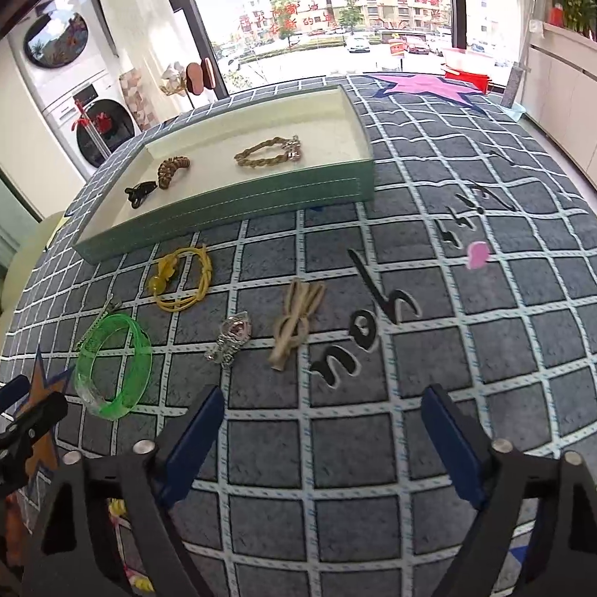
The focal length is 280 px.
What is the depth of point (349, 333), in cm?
14.5
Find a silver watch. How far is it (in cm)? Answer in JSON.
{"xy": [233, 340], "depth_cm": 15.0}
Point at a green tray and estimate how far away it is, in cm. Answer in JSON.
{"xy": [245, 202], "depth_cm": 18.5}
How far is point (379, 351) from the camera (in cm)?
13.8
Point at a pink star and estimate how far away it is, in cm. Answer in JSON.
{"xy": [426, 86], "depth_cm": 31.9}
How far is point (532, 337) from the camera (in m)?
0.125
